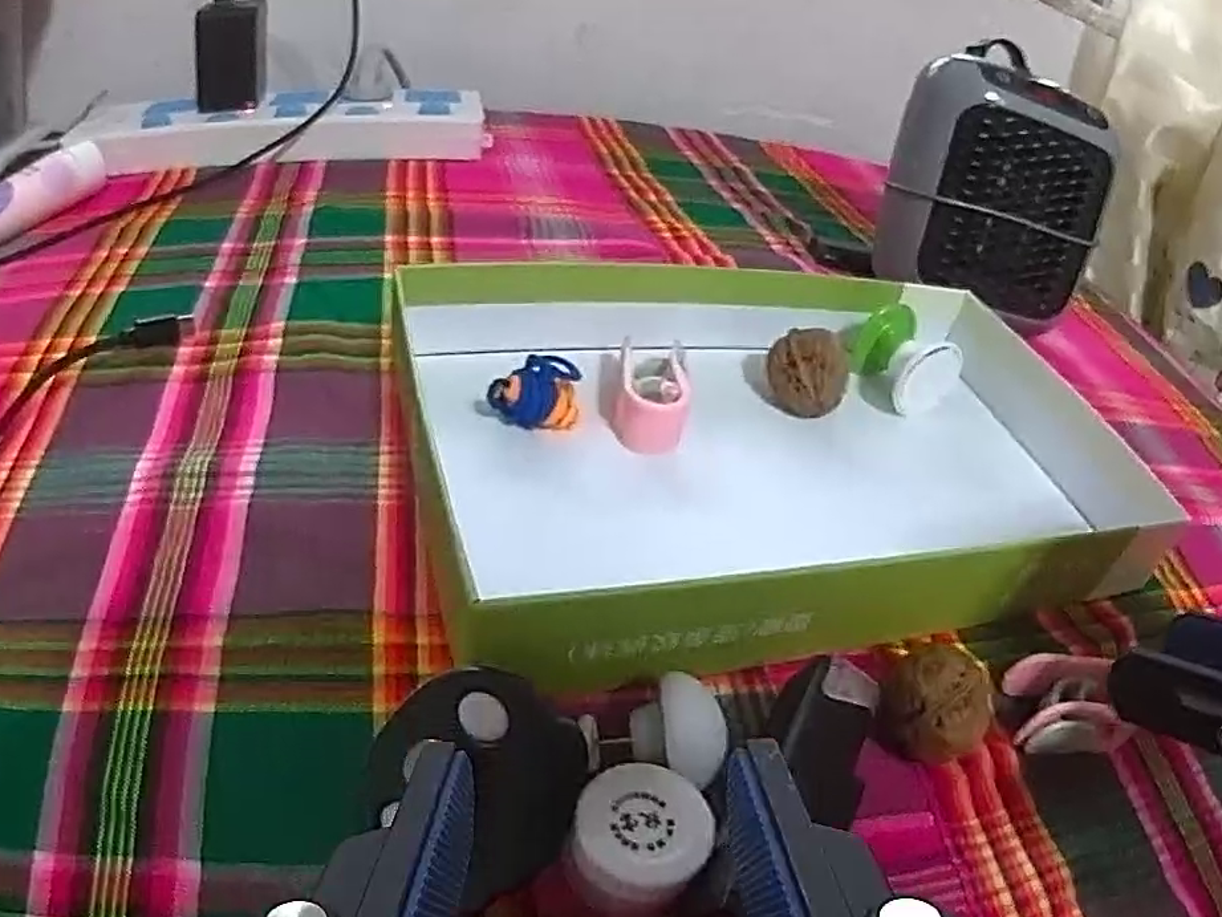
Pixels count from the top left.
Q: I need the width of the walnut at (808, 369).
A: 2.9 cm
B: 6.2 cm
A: A
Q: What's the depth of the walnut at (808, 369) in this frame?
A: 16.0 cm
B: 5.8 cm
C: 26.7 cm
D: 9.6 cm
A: C
